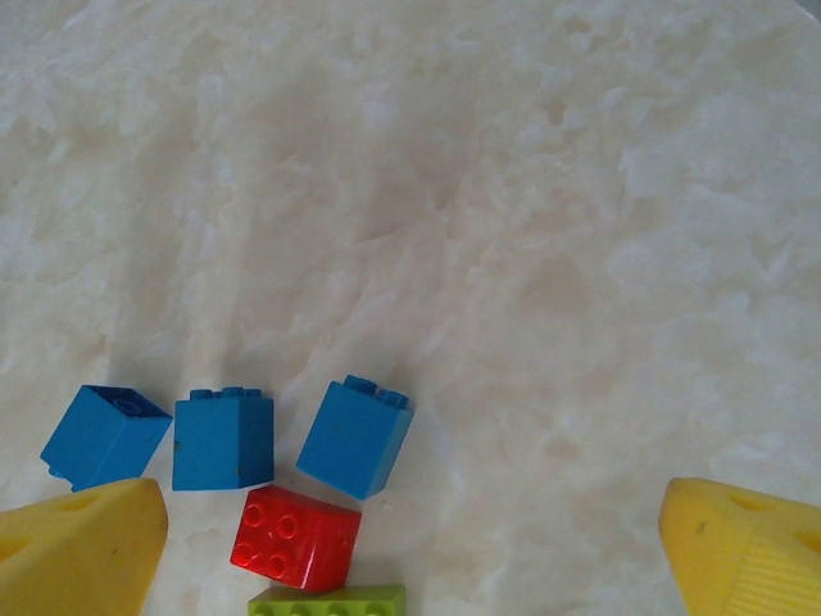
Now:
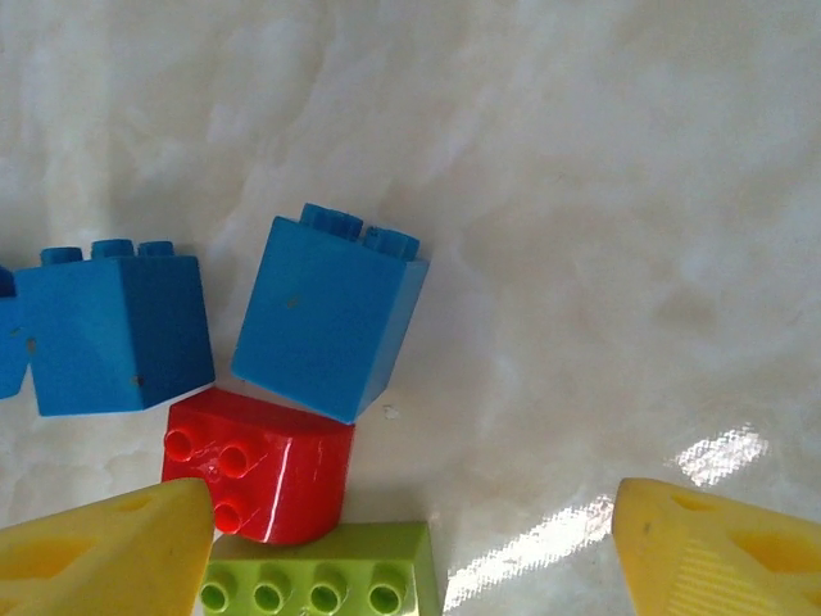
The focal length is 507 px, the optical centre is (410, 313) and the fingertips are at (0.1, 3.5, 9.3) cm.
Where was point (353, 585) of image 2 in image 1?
out of view
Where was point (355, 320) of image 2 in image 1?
[369, 441]
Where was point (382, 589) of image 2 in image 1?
out of view
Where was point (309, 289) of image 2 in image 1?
[346, 422]
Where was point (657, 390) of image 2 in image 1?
[547, 497]
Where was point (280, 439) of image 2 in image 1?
[316, 515]
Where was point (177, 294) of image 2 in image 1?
[261, 421]
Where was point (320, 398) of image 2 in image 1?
[346, 485]
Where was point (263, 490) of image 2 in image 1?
[303, 550]
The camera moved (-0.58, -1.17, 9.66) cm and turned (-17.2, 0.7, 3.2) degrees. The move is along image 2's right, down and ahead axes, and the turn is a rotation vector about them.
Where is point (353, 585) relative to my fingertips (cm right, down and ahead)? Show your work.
Same point in image 1: out of view, so can't triangulate
Estimated depth ≈ 12.9 cm
Right of the camera = (x − centre x) × depth / focal length = (353 − 410) × 12.9 / 507 = -1.5 cm
Down from the camera = (y − centre y) × depth / focal length = (585 − 313) × 12.9 / 507 = 6.9 cm
From the fingertips = (right, down, depth) − fingertips = (-1.5, 6.9, 12.9) − (0.1, 3.5, 9.3) = (-1.6, 3.4, 3.6) cm
Between the fingers? no
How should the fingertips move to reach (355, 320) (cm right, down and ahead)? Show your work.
Same point in image 1: (369, 441)
Lens distortion: small
With the camera's turn undone = (369, 441) rotated by (17.2, -0.7, -3.2) degrees = (367, 288)
Parallax in y = 288 − 320 = -32 px
Pixels from centre = 288 − 313 = -25 px
Depth = (focal length × move down − pixels from centre × move ahead) / parallax = (507 × (-1.17) − (-25) × 9.66) / (-32) = (-593.19 − (-241.5)) / (-32) = -351.69 / (-32) = 11.0 cm
Right of the camera = (x − centre x) × depth / focal length = (355 − 410) × 11.0 / 507 = -1.2 cm
Down from the camera = (y − centre y) × depth / focal length = (320 − 313) × 11.0 / 507 = 0.2 cm
From the fingertips = (right, down, depth) − fingertips = (-1.2, 0.2, 11.0) − (0.1, 3.5, 9.3) = (-1.3, -3.3, 1.7) cm
Between the fingers? no
